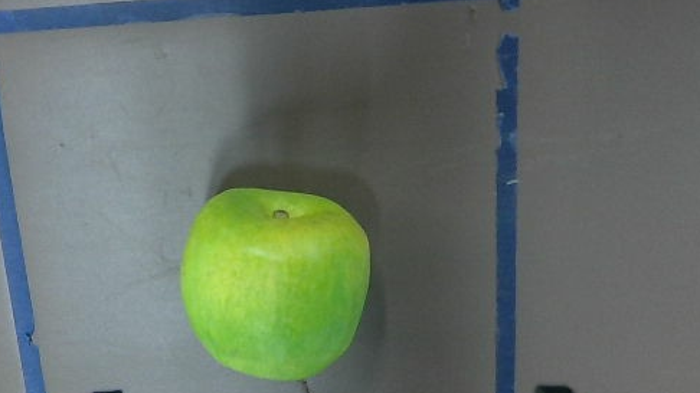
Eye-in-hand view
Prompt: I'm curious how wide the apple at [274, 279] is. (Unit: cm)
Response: 7.4 centimetres

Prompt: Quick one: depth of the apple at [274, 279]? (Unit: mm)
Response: 248 millimetres

